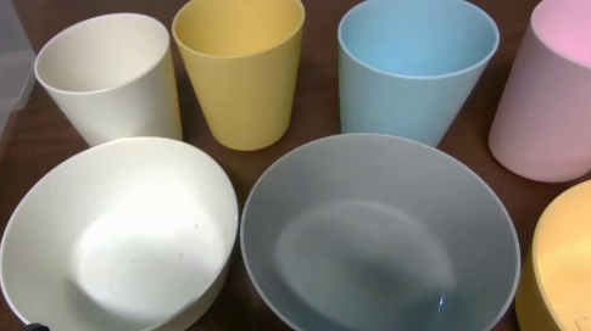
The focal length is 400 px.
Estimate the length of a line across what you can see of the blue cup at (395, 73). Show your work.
Physical span ≈ 6.7 cm
Opposite edges: (339, 73), (480, 73)
Span in the image = 480 - 339 = 141 px
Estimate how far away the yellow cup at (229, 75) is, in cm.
23.8
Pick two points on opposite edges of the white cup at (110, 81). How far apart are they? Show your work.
Physical span ≈ 7.0 cm
Opposite edges: (47, 89), (174, 73)
Span in the image = √((174 - 47)² + (89 - 73)²) = 128 px
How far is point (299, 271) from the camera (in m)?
0.221
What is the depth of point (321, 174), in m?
0.228
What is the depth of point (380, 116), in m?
0.210
